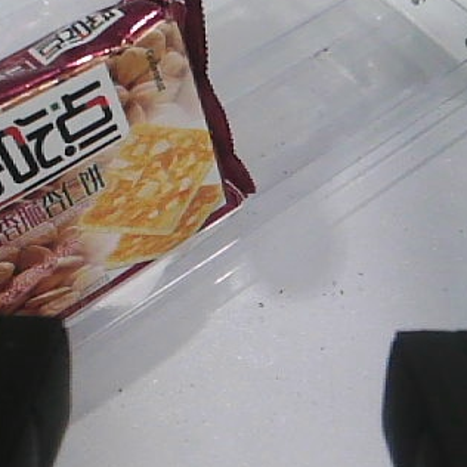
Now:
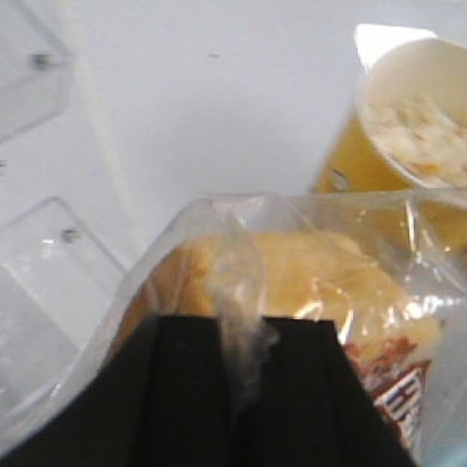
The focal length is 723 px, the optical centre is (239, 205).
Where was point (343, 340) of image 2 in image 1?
out of view
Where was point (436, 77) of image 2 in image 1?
out of view
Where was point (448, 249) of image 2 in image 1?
out of view
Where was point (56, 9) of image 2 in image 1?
out of view
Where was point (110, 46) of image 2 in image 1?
out of view
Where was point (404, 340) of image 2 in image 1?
out of view
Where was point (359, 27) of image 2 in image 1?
out of view
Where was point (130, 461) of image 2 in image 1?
on the gripper
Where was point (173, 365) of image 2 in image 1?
on the gripper
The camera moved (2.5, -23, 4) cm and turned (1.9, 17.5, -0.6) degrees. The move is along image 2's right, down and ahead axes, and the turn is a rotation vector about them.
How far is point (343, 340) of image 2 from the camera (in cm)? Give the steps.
Same point in image 1: out of view, so can't triangulate
Depth by eye ≈ 14.5 cm
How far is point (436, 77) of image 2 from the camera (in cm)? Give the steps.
Same point in image 1: out of view, so can't triangulate
Depth by eye ≈ 40.8 cm
